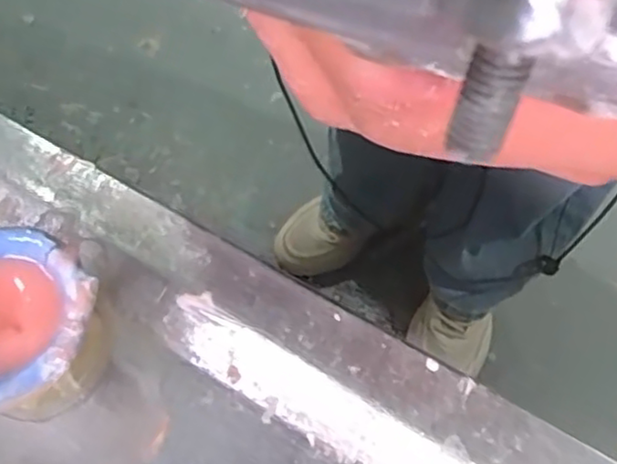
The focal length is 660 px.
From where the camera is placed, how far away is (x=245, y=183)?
3.473ft

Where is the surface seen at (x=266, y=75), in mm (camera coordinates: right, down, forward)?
(-71, -267, 1117)

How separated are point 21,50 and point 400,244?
2.428 ft

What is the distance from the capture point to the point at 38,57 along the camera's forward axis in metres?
1.140

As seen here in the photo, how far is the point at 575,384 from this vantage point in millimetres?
980

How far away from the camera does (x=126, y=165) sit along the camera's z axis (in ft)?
3.525

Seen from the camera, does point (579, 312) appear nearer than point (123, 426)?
No

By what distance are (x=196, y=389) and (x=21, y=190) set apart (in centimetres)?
8.4

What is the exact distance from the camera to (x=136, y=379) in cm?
18.6

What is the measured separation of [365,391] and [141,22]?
1.148 metres

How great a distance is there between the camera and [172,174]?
1.074 meters

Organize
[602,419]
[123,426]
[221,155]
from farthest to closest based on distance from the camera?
[221,155]
[602,419]
[123,426]

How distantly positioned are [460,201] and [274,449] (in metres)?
0.574

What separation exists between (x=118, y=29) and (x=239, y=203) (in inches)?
17.02

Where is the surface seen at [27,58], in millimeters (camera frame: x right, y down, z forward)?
(-496, -308, 1134)

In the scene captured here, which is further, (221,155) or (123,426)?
(221,155)

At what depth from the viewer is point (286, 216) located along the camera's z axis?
1017 mm

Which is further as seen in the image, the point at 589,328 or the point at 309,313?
the point at 589,328

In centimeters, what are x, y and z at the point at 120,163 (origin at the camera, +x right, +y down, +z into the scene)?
(-31.1, -11.3, 107.4)

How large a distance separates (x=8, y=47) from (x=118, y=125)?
252mm

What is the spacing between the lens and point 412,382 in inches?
7.11

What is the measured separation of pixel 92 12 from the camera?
1203 mm

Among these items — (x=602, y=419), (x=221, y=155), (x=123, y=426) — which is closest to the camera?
(x=123, y=426)
